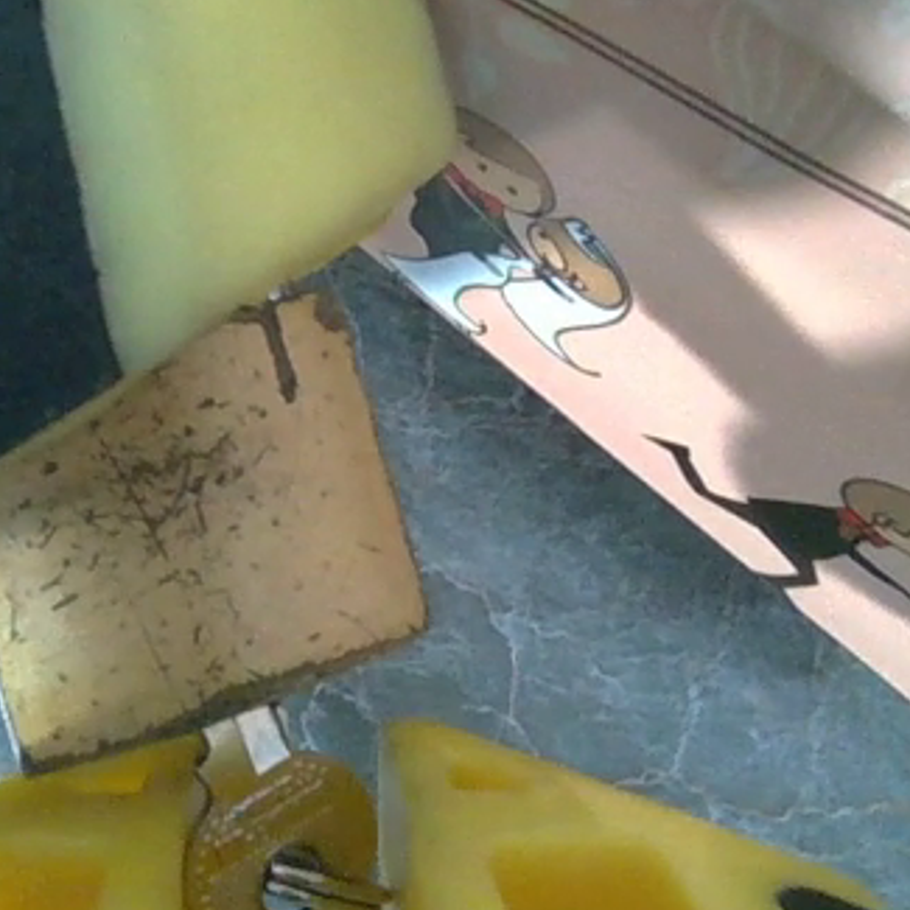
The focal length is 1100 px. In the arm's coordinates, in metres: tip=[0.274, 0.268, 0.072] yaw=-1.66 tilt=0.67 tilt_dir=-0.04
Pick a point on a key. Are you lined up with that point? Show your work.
Key: pixel (275, 855)
Going straight down, the gripper lands at: (304, 772)
Gap right in the image ~ -0.002 m
Gap up in the image ~ -0.003 m
Image right, in the arm's axes = (cos(yaw), sin(yaw)) = (cos(-1.66), sin(-1.66)) = (-0.089, -0.996)
Image up, in the arm's axes = (-sin(yaw), cos(yaw)) = (0.996, -0.089)
Move = gap right * image right + gap up * image up = -0.002 * (-0.089, -0.996) + (-0.003) * (0.996, -0.089) = (-0.003, 0.002) m
Goal = tip + move = (0.274, 0.268) + (-0.003, 0.002) = (0.271, 0.270) m
Length of the move = sqrt((-0.003)**2 + 0.002**2) = 0.004 m
Lined up (within 0.02 m)? 0.004 < 0.02, so yes
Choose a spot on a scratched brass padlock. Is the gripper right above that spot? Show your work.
Scratched brass padlock: pixel (186, 553)
Going straight down, the gripper lands at: (304, 772)
Gap right in the image ~ -0.007 m
Gap up in the image ~ 0.017 m
Image right, in the arm's axes = (cos(yaw), sin(yaw)) = (cos(-1.66), sin(-1.66)) = (-0.089, -0.996)
Image up, in the arm's axes = (-sin(yaw), cos(yaw)) = (0.996, -0.089)
Move = gap right * image right + gap up * image up = -0.007 * (-0.089, -0.996) + 0.017 * (0.996, -0.089) = (0.018, 0.005) m
Goal = tip + move = (0.274, 0.268) + (0.018, 0.005) = (0.292, 0.273) m
Length of the move = sqrt(0.018**2 + 0.005**2) = 0.019 m
Lined up (within 0.02 m)? 0.019 < 0.02, so yes
